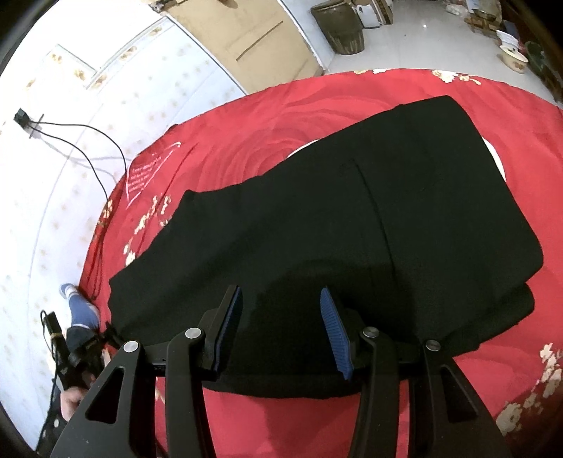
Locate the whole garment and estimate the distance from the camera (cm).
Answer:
x=334, y=229, 15.2 cm
